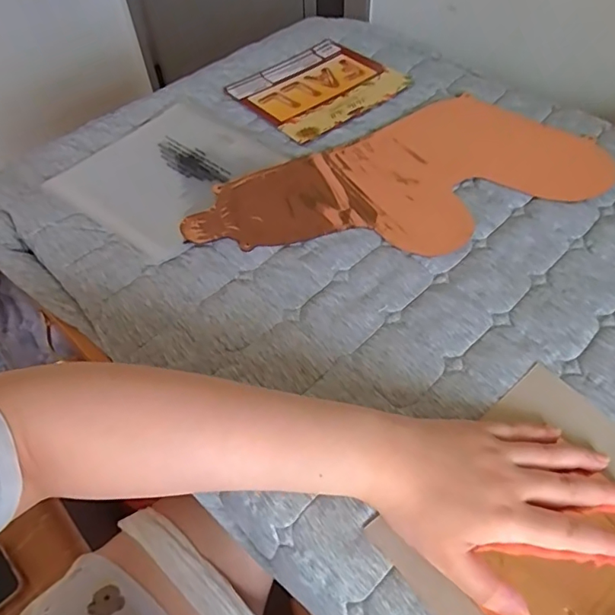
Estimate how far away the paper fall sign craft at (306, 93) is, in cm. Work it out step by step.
Opposite edges: (225, 90), (409, 79)
Actual size: about 25.1 cm
Size in the image = sqrt((409 - 225)^2 + (90 - 79)^2) = 184 px
Focal length: about 490 px
Depth = focal length * actual size / size in the image = 490 * 25.1 / 184 = 66.8 cm
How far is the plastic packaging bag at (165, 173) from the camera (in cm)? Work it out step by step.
Opposite edges: (44, 187), (286, 158)
Actual size: about 28.2 cm
Size in the image = sqrt((286 - 44)^2 + (187 - 158)^2) = 244 px
Depth = focal length * actual size / size in the image = 490 * 28.2 / 244 = 56.6 cm
